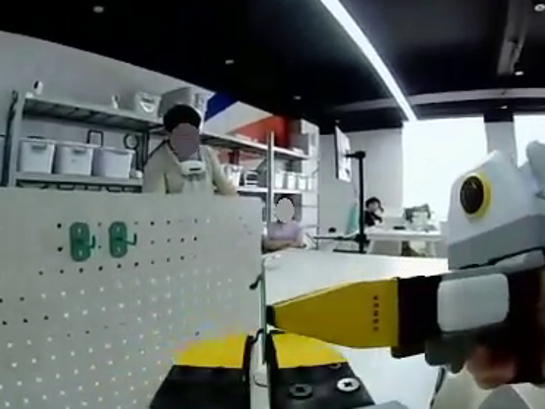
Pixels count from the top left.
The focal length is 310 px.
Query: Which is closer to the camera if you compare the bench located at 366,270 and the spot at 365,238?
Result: Looks like the bench located at 366,270.
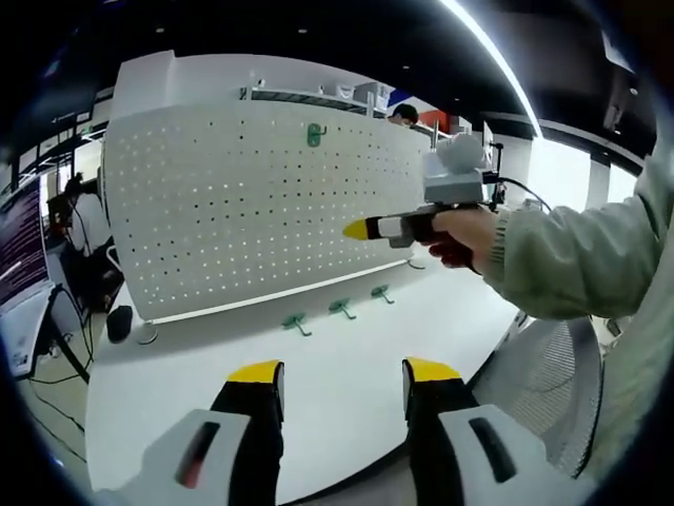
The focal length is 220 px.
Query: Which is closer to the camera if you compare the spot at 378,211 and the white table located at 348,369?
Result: Looks like the white table located at 348,369.
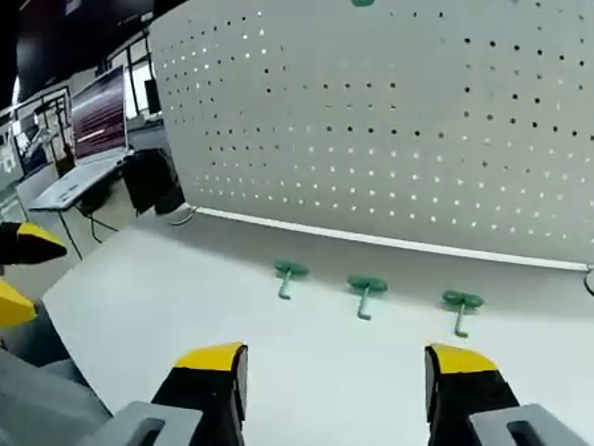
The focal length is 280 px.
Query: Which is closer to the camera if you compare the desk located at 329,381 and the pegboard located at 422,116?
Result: Looks like the desk.
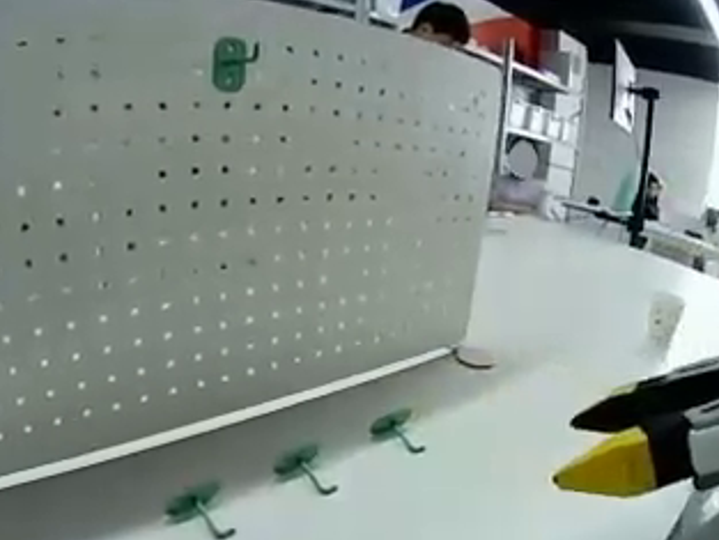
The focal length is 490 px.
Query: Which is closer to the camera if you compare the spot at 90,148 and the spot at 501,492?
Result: Looks like the spot at 90,148.
